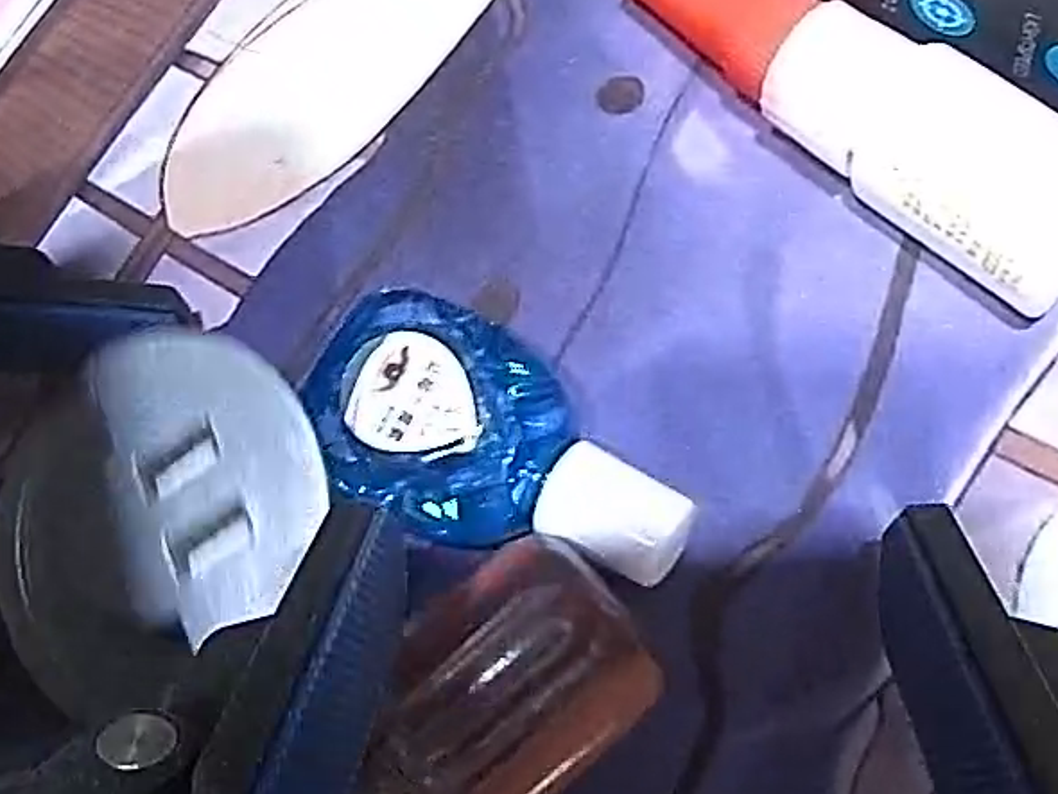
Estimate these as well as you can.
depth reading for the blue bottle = 14.0 centimeters
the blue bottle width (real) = 2.8 centimeters
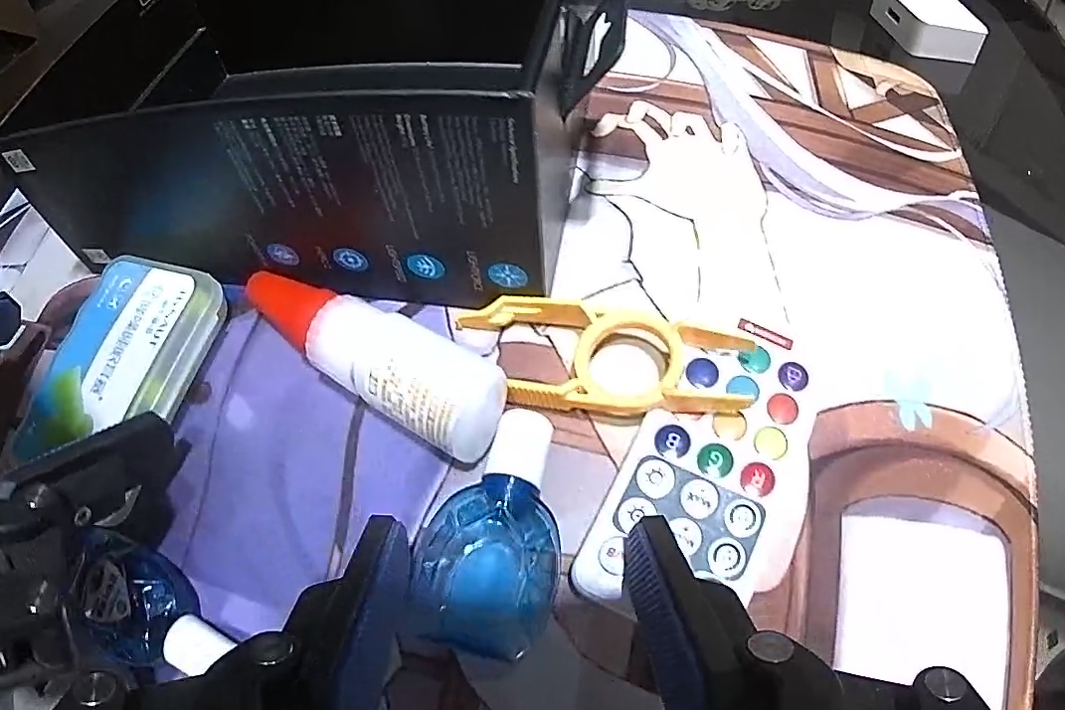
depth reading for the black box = 10.7 centimeters
